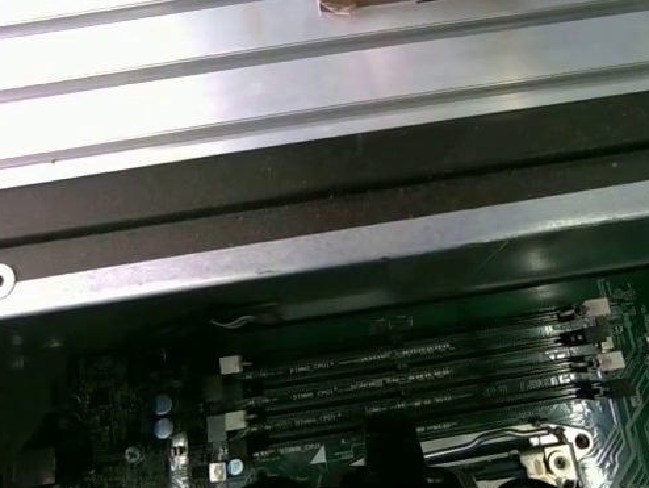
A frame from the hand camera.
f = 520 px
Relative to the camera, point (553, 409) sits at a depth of 20.0 cm.
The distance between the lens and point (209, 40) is 28.1 cm.
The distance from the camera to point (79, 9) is 29.3 cm.
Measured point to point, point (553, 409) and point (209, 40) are 24.6 cm apart.
